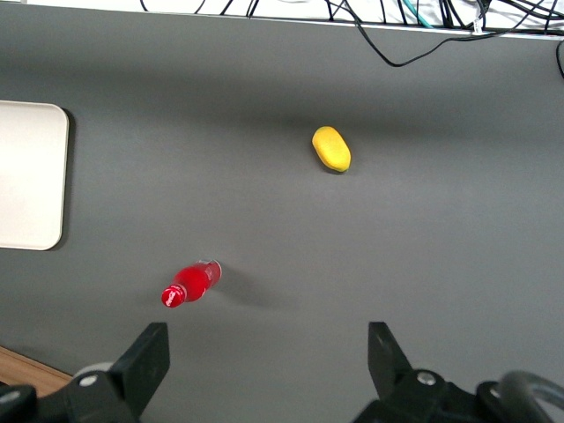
1. Pixel [151, 307] — depth in centimeters? Format: JSON
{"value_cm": 65}
2. Looking at this photo, what's the depth of pixel [95, 123] in centimeters? Format: JSON
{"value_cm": 64}
3. Seen from the camera, which is farther off, pixel [494, 125] or the bottle? Format: JSON
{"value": "pixel [494, 125]"}
